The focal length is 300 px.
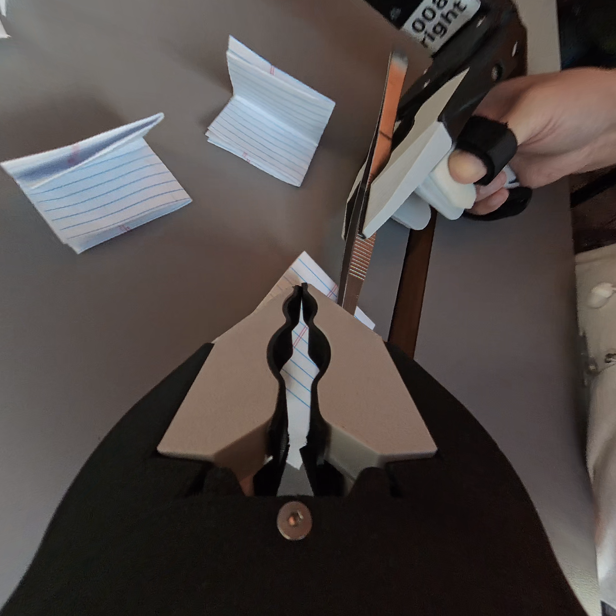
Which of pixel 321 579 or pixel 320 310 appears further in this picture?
pixel 320 310

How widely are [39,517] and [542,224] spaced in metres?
0.405

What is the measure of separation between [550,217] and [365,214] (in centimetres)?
25.1

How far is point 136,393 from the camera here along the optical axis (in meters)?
0.131

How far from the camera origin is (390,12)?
0.649 feet

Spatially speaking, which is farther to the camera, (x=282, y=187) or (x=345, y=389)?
(x=282, y=187)

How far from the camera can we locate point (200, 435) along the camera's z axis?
67 mm

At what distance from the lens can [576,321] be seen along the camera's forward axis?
261mm

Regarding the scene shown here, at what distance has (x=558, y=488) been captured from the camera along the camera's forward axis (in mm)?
197

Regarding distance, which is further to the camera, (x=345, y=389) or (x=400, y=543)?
(x=345, y=389)

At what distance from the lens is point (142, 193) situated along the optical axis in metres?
0.157

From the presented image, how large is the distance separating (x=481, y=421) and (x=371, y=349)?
150 millimetres

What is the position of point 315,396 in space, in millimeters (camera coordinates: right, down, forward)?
(2, 23, 77)

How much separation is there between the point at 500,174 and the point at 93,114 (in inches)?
9.79

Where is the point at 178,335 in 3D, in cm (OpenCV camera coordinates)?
(-6.4, 1.3, 14.5)

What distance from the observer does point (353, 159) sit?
227 millimetres

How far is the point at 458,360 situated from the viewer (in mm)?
202

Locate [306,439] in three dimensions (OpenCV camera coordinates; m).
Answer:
(-0.001, 0.068, 0.150)

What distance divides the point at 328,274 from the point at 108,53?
0.188m

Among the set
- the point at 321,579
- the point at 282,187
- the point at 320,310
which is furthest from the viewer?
the point at 282,187

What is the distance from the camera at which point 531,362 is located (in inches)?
8.89

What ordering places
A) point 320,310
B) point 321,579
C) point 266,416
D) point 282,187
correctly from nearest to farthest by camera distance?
1. point 321,579
2. point 266,416
3. point 320,310
4. point 282,187

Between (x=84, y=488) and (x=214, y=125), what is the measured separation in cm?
19.7
